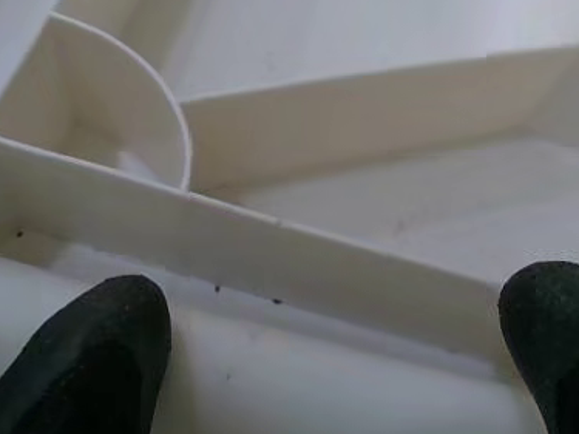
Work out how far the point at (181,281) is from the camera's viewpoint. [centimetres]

Somewhere near 12.6 cm.

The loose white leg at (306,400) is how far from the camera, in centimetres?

The depth is 9.7 cm.

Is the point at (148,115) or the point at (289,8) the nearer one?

Looks like the point at (148,115).

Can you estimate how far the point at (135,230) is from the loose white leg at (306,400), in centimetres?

Close to 4.6 cm.

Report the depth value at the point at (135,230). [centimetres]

11.7 cm or so.

